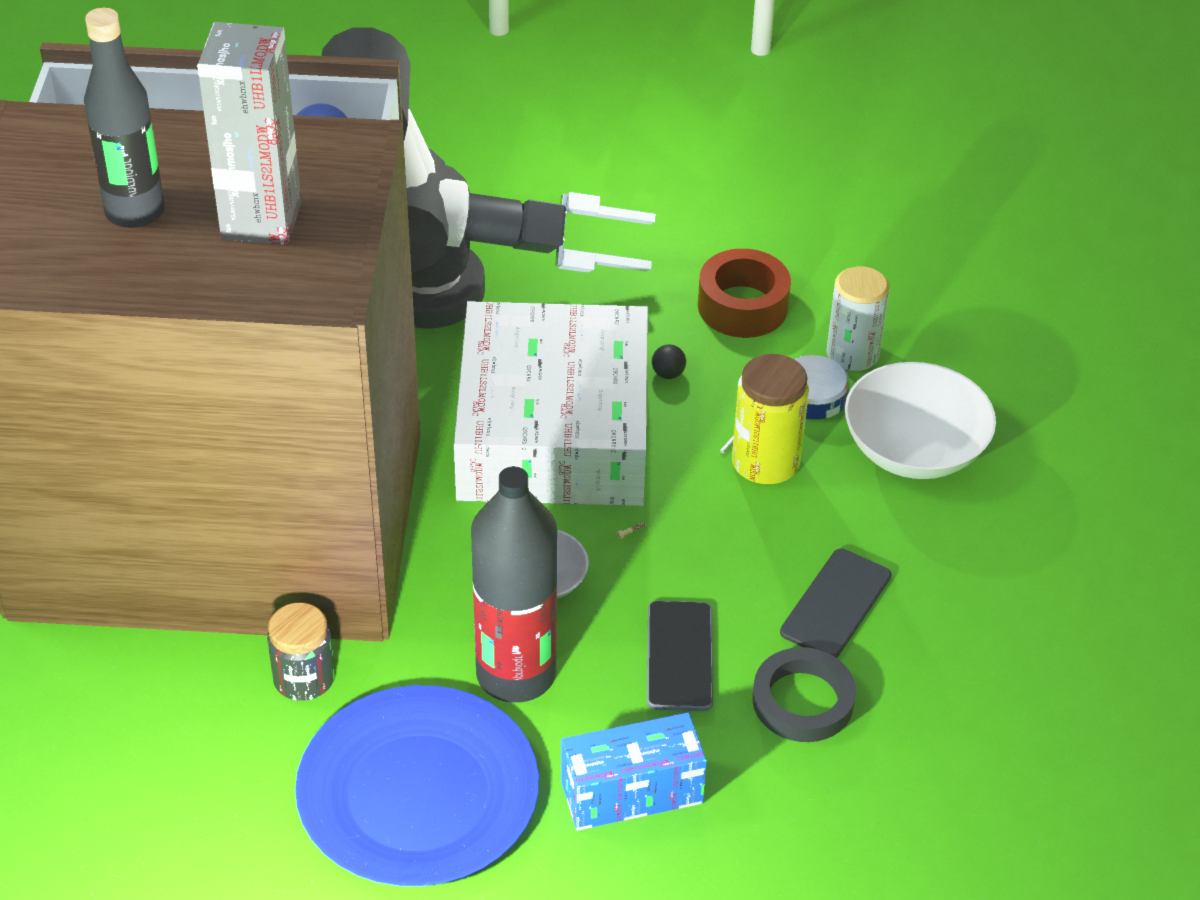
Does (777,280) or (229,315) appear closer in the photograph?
(229,315)

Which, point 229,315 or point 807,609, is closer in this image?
point 229,315

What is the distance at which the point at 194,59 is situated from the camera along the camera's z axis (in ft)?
8.068

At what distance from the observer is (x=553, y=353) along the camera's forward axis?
267.1cm

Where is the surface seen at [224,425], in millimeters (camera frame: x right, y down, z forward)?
(-375, -24, 2251)

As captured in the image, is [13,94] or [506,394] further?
[13,94]

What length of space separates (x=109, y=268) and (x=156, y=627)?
47.7 centimetres

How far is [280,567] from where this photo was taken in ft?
7.892

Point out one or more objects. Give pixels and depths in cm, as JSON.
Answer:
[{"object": "bowl", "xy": [919, 419], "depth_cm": 273.2}]

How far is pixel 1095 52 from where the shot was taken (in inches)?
128.32

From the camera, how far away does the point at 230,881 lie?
2273mm

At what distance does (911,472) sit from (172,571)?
2.785 feet

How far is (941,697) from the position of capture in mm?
2449

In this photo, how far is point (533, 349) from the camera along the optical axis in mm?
2675

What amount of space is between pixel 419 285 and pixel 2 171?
636 millimetres

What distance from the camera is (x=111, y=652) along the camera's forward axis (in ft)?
8.107

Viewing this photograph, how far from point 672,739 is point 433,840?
265mm

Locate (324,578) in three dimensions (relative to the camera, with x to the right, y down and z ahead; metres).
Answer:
(-0.295, 0.138, 2.415)
